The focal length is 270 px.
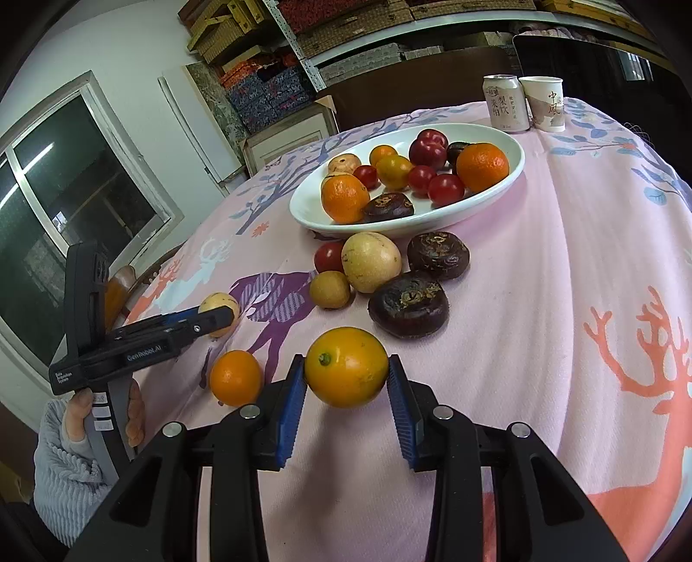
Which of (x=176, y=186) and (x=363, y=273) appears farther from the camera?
(x=176, y=186)

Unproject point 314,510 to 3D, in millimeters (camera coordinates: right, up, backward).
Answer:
(-17, -109, -101)

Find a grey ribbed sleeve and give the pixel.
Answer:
[65,467]

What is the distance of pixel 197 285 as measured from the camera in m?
0.34

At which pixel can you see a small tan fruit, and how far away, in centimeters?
[329,290], 18.2 centimeters

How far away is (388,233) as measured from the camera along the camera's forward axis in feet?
0.60

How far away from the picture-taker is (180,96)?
3.109 ft

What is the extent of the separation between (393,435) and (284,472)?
6.6cm

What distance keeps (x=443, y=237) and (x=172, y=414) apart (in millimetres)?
270

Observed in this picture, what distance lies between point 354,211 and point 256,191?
390 mm

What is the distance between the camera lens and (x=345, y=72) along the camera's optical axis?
0.93m

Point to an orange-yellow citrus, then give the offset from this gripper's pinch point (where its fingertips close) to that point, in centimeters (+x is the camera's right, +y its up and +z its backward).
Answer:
(346, 366), offset (-0.2, 0.8, 2.6)

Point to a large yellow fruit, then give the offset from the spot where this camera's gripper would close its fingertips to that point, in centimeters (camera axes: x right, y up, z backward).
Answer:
[371, 261], offset (1.4, 5.7, -3.5)

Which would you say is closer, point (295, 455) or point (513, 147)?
point (295, 455)

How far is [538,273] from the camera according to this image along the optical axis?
13.8 centimetres

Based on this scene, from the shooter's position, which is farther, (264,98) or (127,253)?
(264,98)

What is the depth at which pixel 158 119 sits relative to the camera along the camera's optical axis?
0.91 meters

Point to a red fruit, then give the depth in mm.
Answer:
(329, 256), 197 mm

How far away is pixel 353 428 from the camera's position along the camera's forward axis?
129 mm

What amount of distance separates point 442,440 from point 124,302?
47.76 inches

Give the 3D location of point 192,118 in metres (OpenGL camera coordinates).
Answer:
(-0.875, 0.996, -1.068)

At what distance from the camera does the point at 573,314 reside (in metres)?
0.11
